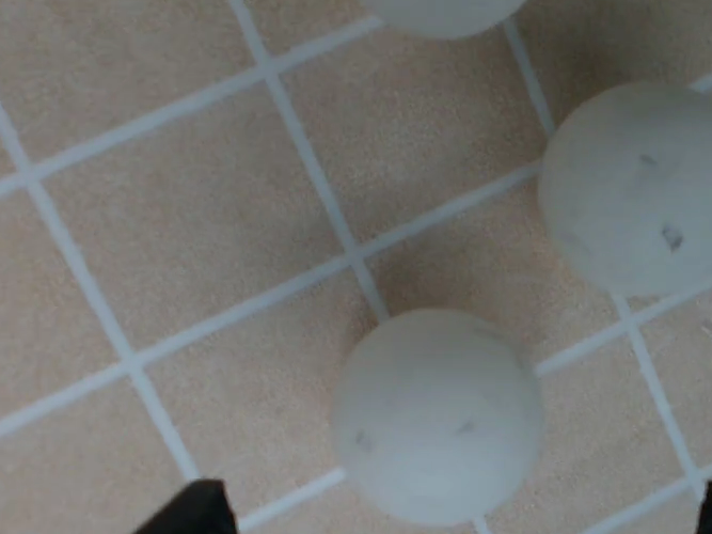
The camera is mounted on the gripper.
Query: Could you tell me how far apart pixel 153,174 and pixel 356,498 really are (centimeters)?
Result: It's about 7.7cm.
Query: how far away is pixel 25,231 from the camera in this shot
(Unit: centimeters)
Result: Depth: 18.8cm.
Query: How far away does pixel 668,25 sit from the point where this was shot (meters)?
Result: 0.200m.
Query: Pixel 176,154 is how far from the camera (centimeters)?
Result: Roughly 19.0cm.
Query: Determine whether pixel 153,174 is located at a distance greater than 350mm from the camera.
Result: no
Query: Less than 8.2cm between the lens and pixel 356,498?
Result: no
